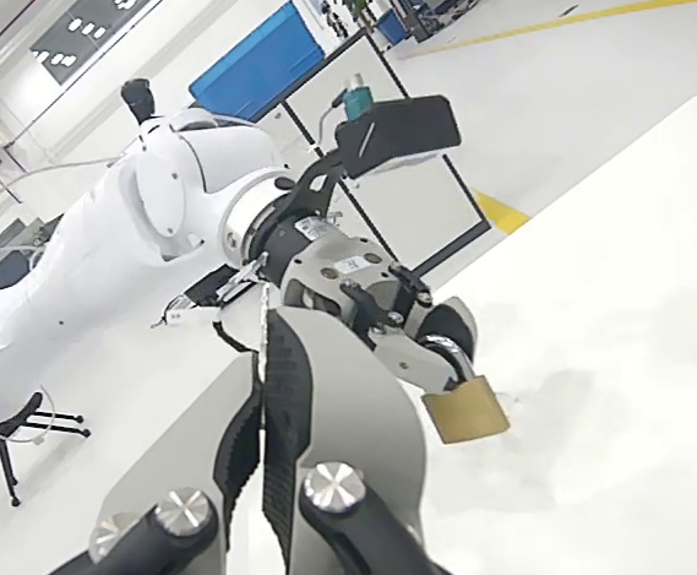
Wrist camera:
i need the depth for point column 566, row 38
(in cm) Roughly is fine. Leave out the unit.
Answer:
368
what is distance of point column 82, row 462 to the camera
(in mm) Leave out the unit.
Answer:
3013
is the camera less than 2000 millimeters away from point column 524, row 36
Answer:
no
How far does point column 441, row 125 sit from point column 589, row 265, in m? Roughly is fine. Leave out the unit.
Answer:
0.23
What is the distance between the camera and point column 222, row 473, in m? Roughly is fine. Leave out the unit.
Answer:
0.09
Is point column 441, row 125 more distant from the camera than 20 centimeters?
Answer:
yes
